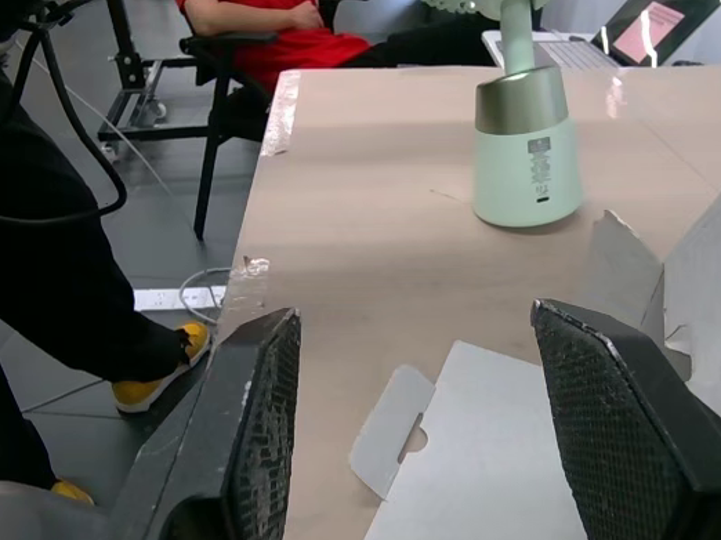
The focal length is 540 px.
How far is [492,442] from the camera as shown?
0.812ft

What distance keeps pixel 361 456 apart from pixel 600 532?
176 millimetres

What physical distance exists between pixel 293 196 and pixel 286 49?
938 millimetres

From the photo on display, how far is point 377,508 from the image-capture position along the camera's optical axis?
22.4 cm

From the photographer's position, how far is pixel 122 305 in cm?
89.0

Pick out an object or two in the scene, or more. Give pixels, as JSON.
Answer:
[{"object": "black chair", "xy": [228, 93]}]

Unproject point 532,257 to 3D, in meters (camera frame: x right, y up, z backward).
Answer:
(0.115, 0.008, -0.360)

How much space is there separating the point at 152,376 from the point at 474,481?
0.95 meters

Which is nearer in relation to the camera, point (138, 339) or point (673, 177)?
point (673, 177)

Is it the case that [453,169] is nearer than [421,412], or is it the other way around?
[421,412]

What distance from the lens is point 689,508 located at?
0.189 ft

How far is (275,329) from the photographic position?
0.269ft

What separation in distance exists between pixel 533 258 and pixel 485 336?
0.09 m

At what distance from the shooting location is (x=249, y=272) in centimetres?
35.2

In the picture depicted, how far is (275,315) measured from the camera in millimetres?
89

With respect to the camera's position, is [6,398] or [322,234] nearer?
[322,234]

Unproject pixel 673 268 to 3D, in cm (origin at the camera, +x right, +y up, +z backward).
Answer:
(12.3, 0.1, -20.9)

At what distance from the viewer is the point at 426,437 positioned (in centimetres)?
25.1
